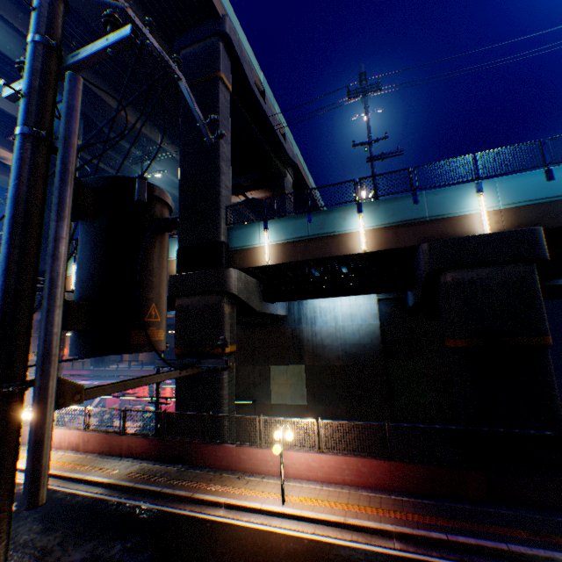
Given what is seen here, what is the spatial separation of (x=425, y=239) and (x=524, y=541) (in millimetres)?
10342

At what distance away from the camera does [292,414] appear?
73.4 ft

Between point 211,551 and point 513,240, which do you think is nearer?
point 211,551

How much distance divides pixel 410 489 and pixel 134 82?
102 feet

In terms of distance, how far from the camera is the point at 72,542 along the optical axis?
8.44 m

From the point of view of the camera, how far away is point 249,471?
11.6m

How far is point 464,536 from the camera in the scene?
7621 mm

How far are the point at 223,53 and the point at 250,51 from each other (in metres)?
5.87

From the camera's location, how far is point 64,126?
7.27 ft

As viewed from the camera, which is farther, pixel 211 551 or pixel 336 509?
pixel 336 509

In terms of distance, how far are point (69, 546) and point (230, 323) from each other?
970cm

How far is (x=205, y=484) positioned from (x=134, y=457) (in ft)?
16.2

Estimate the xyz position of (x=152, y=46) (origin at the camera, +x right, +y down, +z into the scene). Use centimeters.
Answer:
(-172, -314, 375)

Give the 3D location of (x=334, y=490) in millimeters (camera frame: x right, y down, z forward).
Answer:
(1911, 7535, 10109)

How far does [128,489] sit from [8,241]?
43.4 feet

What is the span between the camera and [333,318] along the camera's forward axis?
22.5m

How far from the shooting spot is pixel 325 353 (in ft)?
72.9

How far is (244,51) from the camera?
66.9 ft

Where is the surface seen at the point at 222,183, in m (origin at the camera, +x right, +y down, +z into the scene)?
(-3.45, -5.78, 16.58)

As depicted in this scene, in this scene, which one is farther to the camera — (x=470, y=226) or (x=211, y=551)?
(x=470, y=226)

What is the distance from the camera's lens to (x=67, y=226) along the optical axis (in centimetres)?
211

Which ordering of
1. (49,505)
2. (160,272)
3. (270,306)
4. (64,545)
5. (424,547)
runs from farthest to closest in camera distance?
(270,306) → (49,505) → (64,545) → (424,547) → (160,272)

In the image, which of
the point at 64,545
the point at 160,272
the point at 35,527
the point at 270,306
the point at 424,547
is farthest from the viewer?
the point at 270,306
